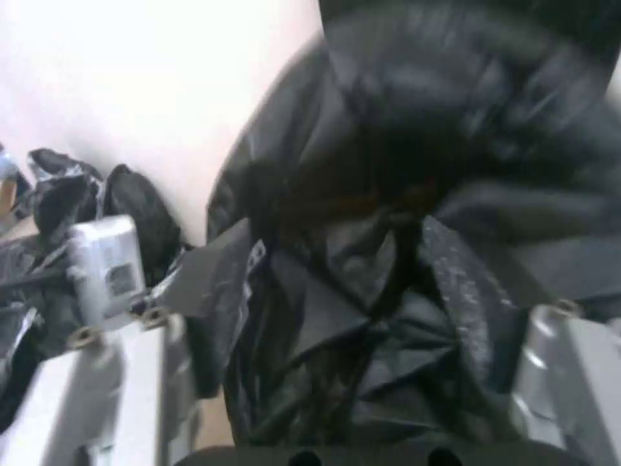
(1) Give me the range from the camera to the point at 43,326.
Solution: Maybe 549 millimeters.
